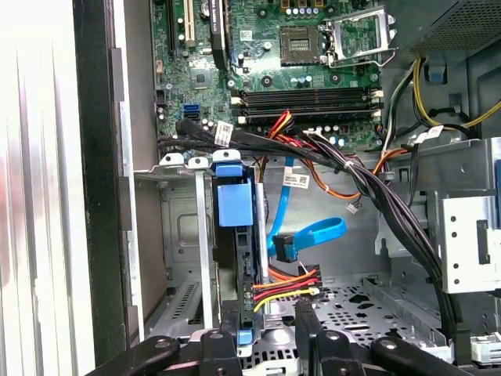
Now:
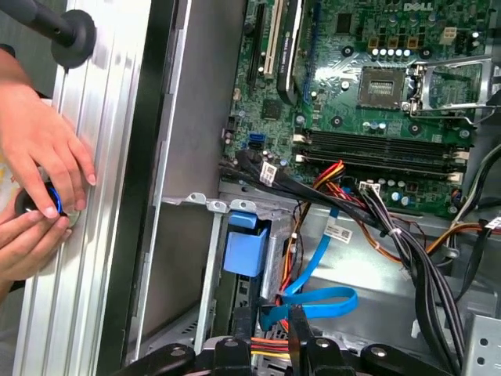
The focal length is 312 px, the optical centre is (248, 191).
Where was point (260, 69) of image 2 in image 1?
[180, 37]
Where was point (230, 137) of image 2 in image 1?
[163, 112]
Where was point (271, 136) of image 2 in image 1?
[205, 105]
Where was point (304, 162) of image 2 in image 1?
[246, 124]
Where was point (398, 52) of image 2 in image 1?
[309, 11]
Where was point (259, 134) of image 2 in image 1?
[193, 104]
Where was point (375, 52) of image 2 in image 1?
[288, 12]
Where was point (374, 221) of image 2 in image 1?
[328, 160]
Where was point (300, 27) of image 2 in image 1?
out of view
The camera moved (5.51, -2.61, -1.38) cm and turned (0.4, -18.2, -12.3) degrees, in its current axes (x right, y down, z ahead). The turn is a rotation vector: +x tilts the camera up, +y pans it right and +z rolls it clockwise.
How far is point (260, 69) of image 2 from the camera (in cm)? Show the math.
In image 1: (180, 37)
Lens distortion: small
Without the rotation = (180, 37) rotated by (-0.4, 18.2, 12.3) degrees = (314, 40)
Parallax in x = 314 − 260 = 54 px
Pixels from centre = 314 − 248 = 66 px
Depth = (focal length × move right − pixels from centre × move ahead) ÷ parallax = (312 × 5.51 − 66 × (-1.38)) ÷ 54 = (1719.12 − (-91.08)) ÷ 54 = 1810.2 ÷ 54 = 33.5 cm
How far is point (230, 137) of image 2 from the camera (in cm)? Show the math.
In image 1: (163, 112)
Lens distortion: small
Without the rotation = (163, 112) rotated by (-0.4, 18.2, 12.3) degrees = (281, 111)
Parallax in x = 281 − 230 = 51 px
Pixels from centre = 281 − 248 = 33 px
Depth = (focal length × move right − pixels from centre × move ahead) ÷ parallax = (312 × 5.51 − 33 × (-1.38)) ÷ 51 = (1719.12 − (-45.54)) ÷ 51 = 1764.66 ÷ 51 = 34.6 cm
